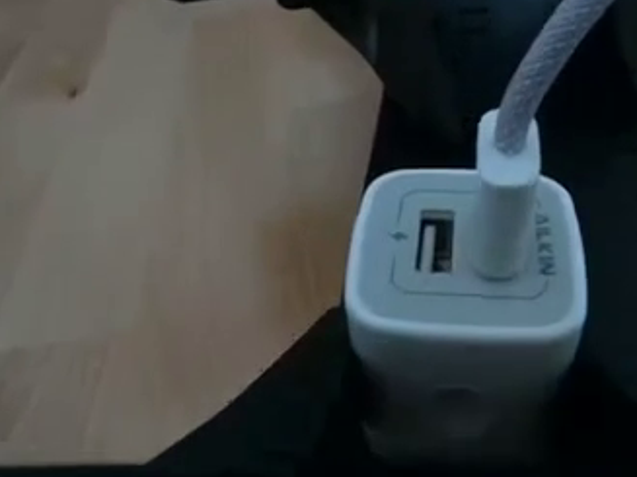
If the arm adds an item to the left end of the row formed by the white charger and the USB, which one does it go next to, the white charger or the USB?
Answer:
the white charger
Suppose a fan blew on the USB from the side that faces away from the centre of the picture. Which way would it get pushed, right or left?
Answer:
left
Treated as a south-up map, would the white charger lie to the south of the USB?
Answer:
no
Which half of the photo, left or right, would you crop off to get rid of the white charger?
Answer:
right
